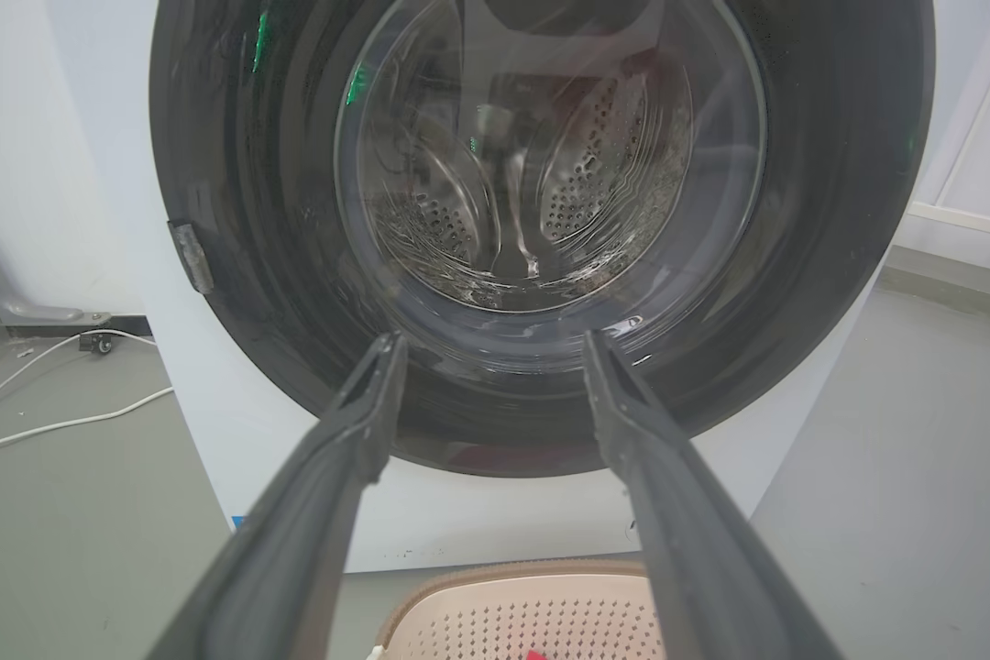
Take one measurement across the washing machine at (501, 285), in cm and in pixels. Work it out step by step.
Physical span ≈ 54.5 cm
Edge pixels: (141, 285), (868, 285)
Span in the image = 868 - 141 = 727 px
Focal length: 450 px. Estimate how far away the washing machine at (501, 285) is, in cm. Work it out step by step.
Distance from the camera = focal length · physical span / span in the image = 450 · 54.5 / 727 = 33.7 cm
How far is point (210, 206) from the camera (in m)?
0.271
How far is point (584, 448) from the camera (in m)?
0.397
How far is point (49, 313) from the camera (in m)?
0.915
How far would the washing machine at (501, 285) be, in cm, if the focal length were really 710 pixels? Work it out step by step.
Distance from the camera = focal length · physical span / span in the image = 710 · 54.5 / 727 = 53.2 cm
